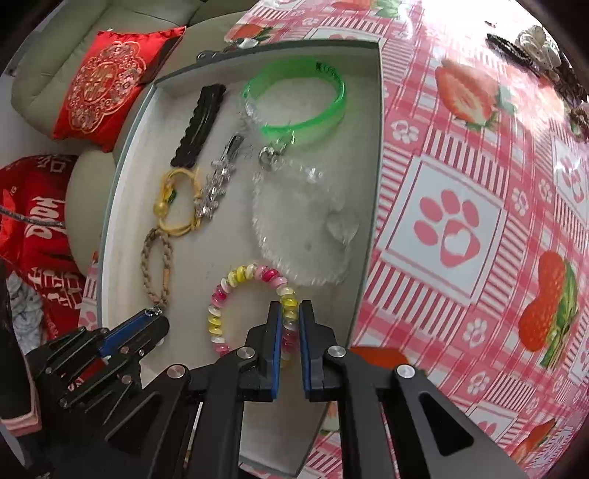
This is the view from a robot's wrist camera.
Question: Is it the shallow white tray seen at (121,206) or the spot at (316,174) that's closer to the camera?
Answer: spot at (316,174)

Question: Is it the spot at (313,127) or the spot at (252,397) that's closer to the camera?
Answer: spot at (252,397)

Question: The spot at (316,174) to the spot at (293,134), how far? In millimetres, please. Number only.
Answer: 30

